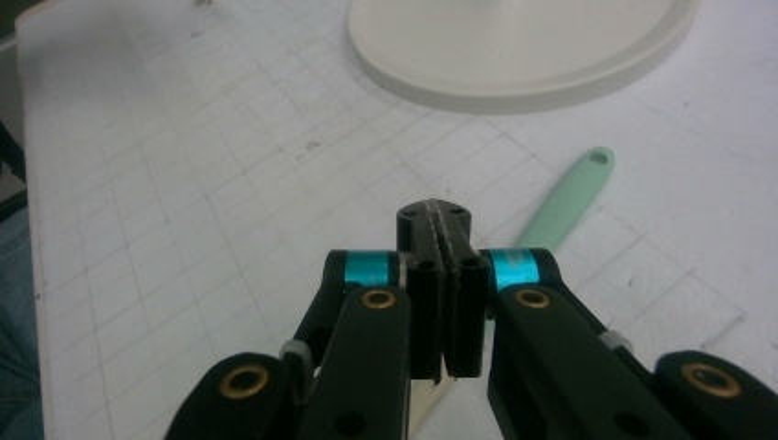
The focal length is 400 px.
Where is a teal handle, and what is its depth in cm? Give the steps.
Location: (571, 197)
Edge pixels: (552, 190), (582, 211)
Span in the image = √((582 − 552)² + (211 − 190)²) = 37 px
Real span ≈ 1.5 cm
Depth = focal length × real span ÷ span in the image = 400 × 1.5 ÷ 37 = 16.2 cm
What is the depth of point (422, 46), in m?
0.23
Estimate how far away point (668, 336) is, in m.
0.13
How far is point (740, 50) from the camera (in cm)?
19.6
